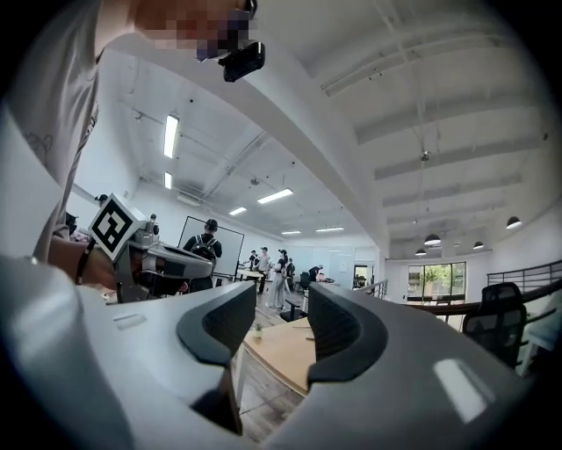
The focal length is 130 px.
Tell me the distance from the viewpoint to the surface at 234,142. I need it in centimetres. 268.8 centimetres
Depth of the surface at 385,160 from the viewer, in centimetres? 258.6 centimetres
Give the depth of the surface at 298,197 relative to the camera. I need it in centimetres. 499.5 centimetres
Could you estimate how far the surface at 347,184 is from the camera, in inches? 54.0 inches
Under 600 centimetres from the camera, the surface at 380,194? yes
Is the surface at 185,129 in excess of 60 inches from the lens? yes
